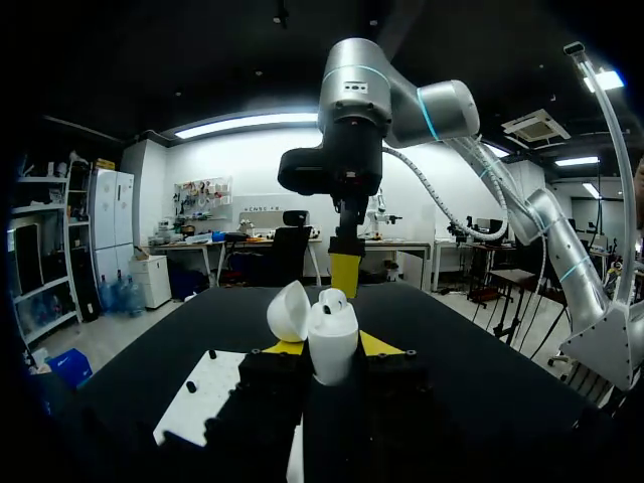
Measured from the camera, point x=423, y=195 sits behind the earbud case at x=332, y=341 by 10.0 ft.
The range from the camera to point x=432, y=145 is 10.1 ft.
Point x=410, y=210 lies at roughly 10.2 ft from the camera.
Of point x=261, y=183 and point x=331, y=159, the shallower in depth is point x=331, y=159.
